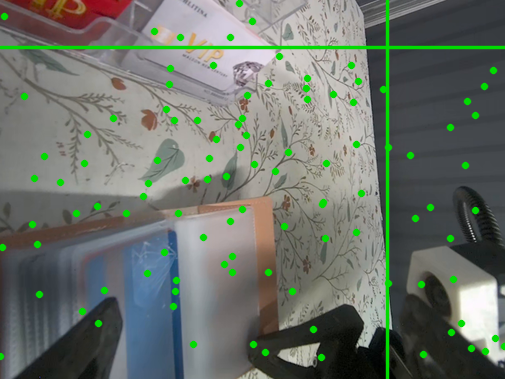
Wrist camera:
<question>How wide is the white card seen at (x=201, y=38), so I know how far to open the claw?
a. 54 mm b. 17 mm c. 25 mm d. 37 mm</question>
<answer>a. 54 mm</answer>
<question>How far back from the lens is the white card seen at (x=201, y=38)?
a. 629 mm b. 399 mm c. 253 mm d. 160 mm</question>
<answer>d. 160 mm</answer>
